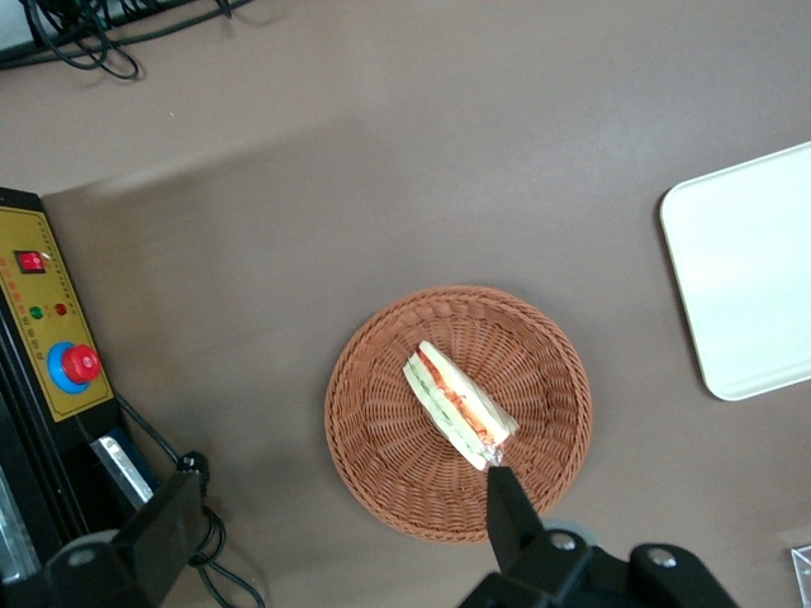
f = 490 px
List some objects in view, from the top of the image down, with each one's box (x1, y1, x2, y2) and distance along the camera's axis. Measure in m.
- white plastic tray: [660, 142, 811, 400]; 0.561 m
- yellow black control box: [0, 204, 114, 422]; 0.518 m
- brown wicker basket: [326, 286, 592, 542]; 0.592 m
- wrapped sandwich: [403, 341, 518, 470]; 0.489 m

